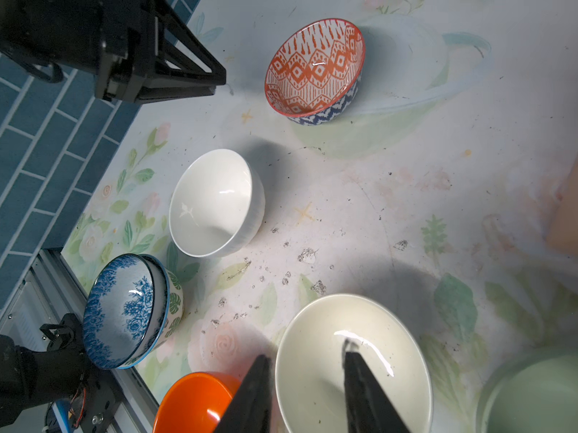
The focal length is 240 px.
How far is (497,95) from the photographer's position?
239mm

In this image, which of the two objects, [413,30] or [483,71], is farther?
[413,30]

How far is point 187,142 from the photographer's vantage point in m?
0.43

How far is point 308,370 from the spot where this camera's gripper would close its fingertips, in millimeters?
150

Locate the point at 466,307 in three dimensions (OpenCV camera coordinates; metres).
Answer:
(0.154, 0.074, 0.203)

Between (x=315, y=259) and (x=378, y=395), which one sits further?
(x=315, y=259)

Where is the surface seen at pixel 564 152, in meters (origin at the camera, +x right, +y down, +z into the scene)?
(0.240, -0.052, 0.203)

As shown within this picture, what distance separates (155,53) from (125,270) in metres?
0.24

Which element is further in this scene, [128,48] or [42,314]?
[42,314]

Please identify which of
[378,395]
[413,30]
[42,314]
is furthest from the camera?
[42,314]

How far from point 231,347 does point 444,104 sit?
0.35m

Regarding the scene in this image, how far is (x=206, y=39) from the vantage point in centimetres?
49.1

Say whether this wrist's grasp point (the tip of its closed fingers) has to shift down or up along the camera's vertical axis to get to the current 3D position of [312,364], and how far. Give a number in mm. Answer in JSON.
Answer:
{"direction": "down", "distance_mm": 78}

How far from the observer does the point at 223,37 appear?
46.9 cm

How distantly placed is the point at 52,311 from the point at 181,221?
0.38 m

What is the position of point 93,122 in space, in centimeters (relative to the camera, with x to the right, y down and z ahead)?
(-40.8, -18.3, 53.3)

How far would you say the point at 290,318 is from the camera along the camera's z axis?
10.57 inches

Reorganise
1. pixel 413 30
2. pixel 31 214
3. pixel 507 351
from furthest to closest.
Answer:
pixel 31 214 → pixel 413 30 → pixel 507 351

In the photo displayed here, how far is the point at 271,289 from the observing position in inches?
11.29

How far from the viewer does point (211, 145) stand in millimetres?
403

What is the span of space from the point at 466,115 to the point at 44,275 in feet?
2.46

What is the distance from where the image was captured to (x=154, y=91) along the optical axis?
0.22 metres

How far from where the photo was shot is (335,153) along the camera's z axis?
0.986 ft

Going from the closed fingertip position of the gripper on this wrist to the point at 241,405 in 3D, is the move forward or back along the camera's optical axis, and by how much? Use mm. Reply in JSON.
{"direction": "back", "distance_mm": 26}

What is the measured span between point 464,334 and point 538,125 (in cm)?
19.1

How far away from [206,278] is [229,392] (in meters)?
0.15

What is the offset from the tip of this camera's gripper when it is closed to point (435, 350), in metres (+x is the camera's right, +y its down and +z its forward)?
(0.123, 0.056, 0.111)
